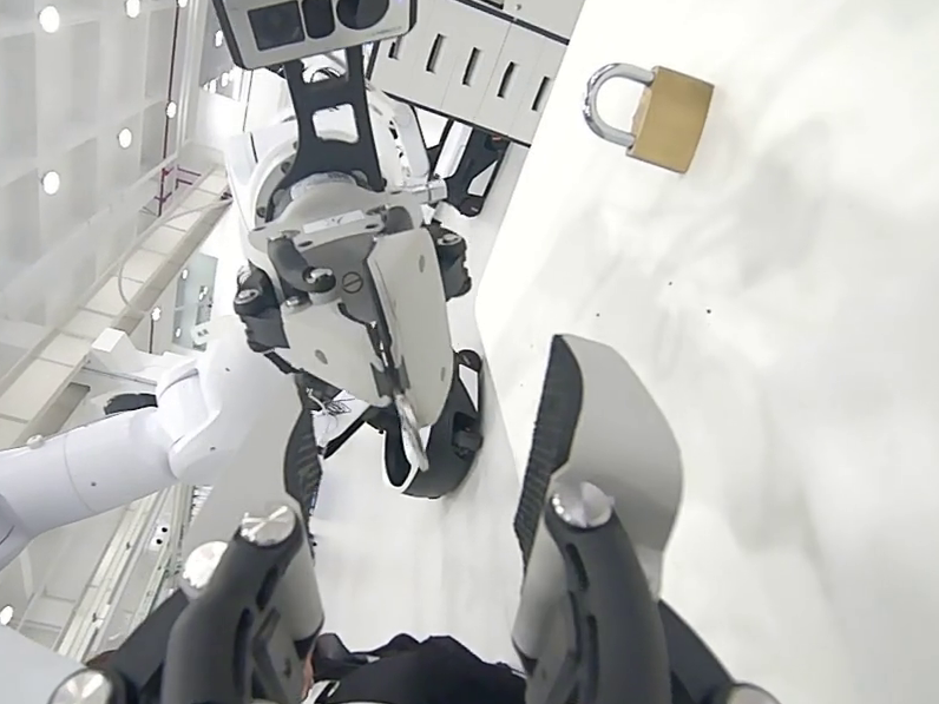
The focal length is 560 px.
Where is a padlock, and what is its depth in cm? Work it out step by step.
Pixel: (668, 118)
Endpoints: (628, 156), (657, 67)
Size in the image = sqrt((657 - 628)**2 + (156 - 67)**2) = 94 px
True size ~ 4.4 cm
Depth = focal length * true size / size in the image = 560 * 4.4 / 94 = 26.2 cm
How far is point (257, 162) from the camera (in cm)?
31.1
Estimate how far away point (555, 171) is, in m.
0.474
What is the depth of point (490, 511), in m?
0.460
